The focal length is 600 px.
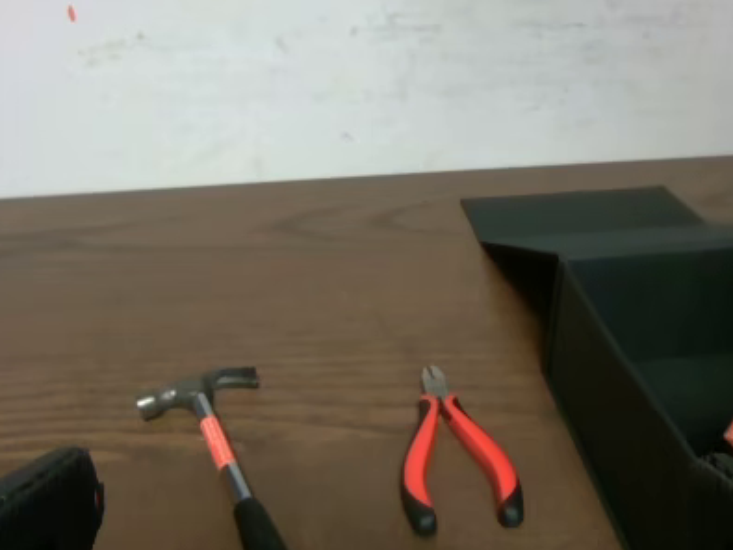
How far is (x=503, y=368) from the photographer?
14.22 inches

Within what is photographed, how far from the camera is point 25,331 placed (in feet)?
1.376

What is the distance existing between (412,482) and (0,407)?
24.6 cm

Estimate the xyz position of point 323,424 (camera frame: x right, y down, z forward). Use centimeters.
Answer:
(-2.3, 8.2, 33.2)

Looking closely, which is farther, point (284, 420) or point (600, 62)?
point (600, 62)

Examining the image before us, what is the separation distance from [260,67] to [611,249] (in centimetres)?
37.1

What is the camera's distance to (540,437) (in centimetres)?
31.4

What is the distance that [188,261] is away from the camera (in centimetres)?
48.9

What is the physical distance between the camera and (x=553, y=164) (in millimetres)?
613

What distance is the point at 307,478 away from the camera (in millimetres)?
302

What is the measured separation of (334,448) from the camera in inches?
12.48

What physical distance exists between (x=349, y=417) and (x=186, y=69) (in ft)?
1.224

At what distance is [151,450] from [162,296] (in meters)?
0.152

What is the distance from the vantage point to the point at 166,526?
28.3cm

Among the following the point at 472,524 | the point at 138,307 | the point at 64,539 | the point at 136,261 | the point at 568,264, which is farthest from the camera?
the point at 136,261

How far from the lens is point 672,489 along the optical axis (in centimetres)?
21.4

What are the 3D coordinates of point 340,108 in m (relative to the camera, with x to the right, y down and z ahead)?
(-0.024, -0.158, 0.574)

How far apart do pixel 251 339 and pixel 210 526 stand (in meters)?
0.140

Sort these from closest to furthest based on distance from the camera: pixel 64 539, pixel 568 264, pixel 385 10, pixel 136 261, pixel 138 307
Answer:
pixel 64 539 < pixel 568 264 < pixel 138 307 < pixel 136 261 < pixel 385 10

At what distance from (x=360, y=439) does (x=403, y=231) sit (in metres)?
0.231

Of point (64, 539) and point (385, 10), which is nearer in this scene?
point (64, 539)

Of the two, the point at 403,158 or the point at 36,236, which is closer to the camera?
the point at 36,236

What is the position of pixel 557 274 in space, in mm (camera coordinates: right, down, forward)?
(101, 0, 315)
